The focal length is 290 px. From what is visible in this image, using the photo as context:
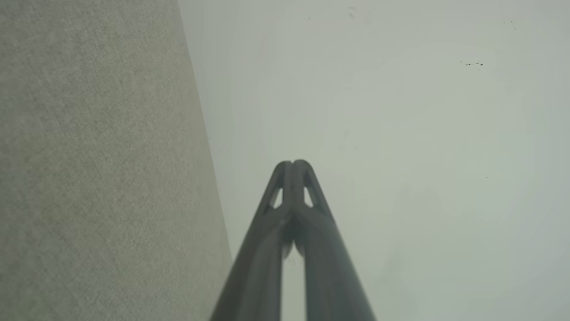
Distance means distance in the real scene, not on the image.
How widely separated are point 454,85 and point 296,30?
1.109ft

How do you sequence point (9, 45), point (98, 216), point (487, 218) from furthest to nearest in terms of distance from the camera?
point (487, 218) > point (98, 216) > point (9, 45)

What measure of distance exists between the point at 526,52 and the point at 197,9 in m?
0.62

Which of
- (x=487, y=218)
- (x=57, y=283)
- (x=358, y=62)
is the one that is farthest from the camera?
(x=487, y=218)

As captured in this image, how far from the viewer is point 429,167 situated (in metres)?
0.68

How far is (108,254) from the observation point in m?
0.20

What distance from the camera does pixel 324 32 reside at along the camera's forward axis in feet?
1.71

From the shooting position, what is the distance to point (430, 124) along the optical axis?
0.62 meters

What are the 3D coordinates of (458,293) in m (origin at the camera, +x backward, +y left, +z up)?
(-0.850, -0.522, -0.404)

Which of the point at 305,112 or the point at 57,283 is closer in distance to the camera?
the point at 57,283

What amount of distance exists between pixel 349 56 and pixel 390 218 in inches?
18.48

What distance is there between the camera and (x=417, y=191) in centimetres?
72.9

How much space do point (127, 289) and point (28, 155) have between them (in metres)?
0.13

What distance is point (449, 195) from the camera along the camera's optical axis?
28.80 inches

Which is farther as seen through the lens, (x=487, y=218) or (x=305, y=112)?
(x=487, y=218)

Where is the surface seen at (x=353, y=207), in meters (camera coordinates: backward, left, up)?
(-0.775, -0.182, -0.127)

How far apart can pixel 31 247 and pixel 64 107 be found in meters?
0.07

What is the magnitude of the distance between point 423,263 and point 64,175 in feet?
3.12

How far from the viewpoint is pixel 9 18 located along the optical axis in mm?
127

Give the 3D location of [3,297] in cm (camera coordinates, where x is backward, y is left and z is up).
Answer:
(-13.5, 13.0, -6.3)

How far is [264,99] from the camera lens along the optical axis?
0.61m

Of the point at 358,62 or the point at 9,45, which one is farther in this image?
the point at 358,62

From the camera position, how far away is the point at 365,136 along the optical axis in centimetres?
64.3
